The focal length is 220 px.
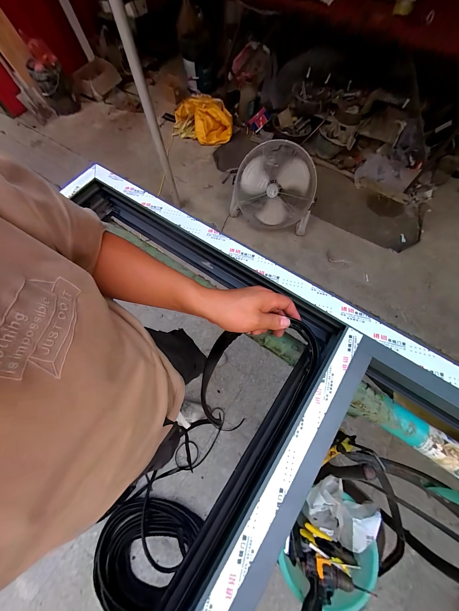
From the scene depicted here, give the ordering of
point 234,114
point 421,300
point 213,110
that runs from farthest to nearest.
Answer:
1. point 234,114
2. point 213,110
3. point 421,300

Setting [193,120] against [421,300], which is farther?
[193,120]

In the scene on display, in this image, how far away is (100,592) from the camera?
1002mm

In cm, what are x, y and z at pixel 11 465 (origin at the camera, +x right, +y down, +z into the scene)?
(-17.6, 13.0, 17.8)

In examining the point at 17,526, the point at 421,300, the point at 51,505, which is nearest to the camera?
the point at 17,526

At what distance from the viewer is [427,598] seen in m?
1.053

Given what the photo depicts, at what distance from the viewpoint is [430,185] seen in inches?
72.40

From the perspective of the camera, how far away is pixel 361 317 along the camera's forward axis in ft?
1.135

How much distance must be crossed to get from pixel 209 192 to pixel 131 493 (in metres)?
2.031

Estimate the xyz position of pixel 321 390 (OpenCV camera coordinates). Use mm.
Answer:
(130, 119, 308)

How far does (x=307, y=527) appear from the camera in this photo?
0.737 metres

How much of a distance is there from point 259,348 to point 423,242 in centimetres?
156.7

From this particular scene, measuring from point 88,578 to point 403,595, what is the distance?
1514 mm

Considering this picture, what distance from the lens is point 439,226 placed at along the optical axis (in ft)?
6.032

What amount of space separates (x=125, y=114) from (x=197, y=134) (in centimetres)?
77.1

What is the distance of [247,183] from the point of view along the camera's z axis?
1504mm

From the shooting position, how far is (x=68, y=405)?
0.210 meters

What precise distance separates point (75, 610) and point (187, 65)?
3545 millimetres

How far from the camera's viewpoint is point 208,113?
1.772 m

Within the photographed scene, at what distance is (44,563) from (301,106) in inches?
133.11

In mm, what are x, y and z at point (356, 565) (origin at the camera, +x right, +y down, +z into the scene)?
(403, 827, 697)

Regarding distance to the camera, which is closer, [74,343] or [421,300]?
[74,343]

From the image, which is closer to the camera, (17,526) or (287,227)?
(17,526)
